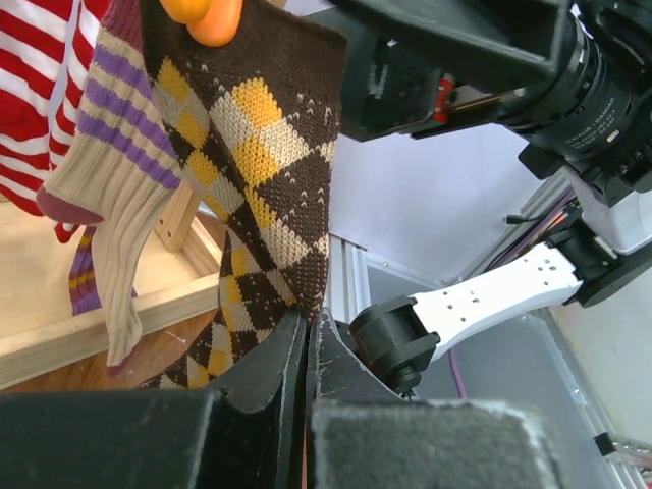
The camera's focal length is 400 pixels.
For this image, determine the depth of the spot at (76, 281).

Approximately 0.381 m.

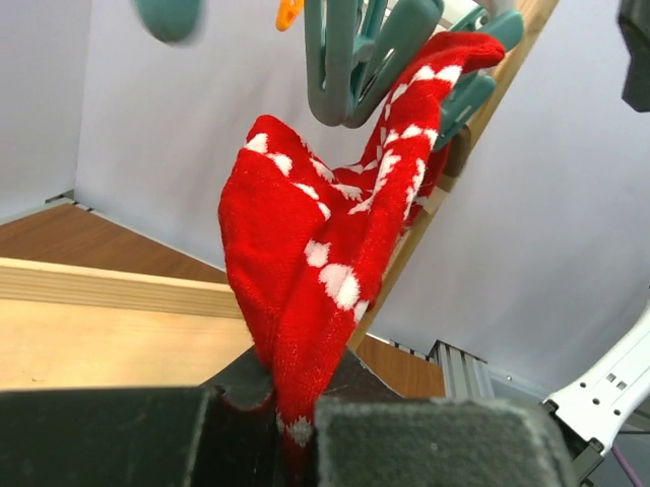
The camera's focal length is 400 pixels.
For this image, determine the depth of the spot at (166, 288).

Approximately 0.513 m.

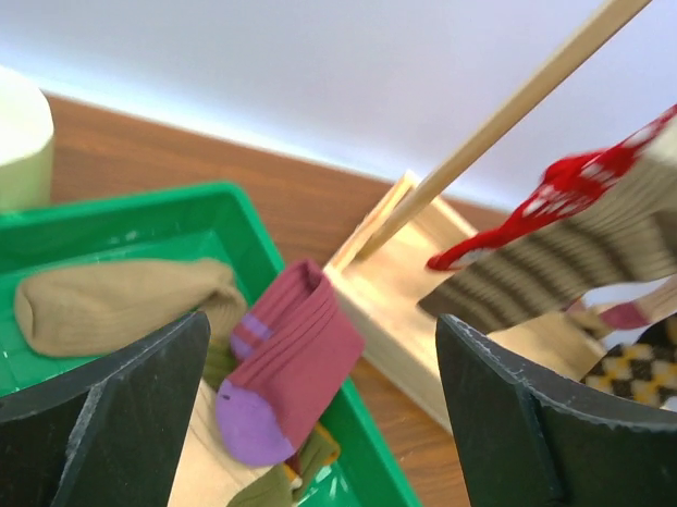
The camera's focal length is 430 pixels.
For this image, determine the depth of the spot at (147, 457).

Approximately 0.104 m.

